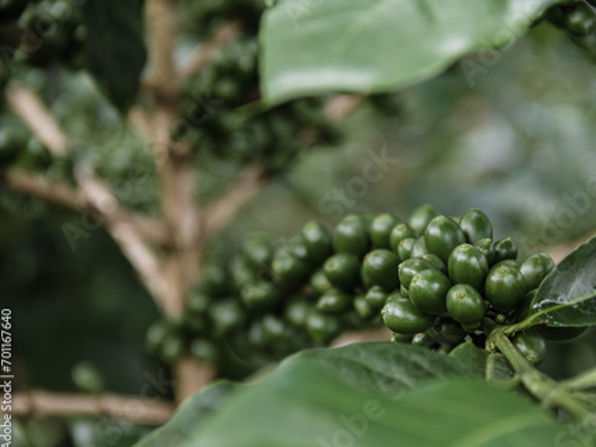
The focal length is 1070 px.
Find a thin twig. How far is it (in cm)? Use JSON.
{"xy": [80, 203], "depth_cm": 49.7}
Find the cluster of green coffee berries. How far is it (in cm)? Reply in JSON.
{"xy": [284, 294], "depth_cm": 45.6}
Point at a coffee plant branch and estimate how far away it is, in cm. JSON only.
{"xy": [87, 192], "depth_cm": 50.1}
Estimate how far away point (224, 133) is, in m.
0.511
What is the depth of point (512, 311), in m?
0.349
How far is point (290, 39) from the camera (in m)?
0.287
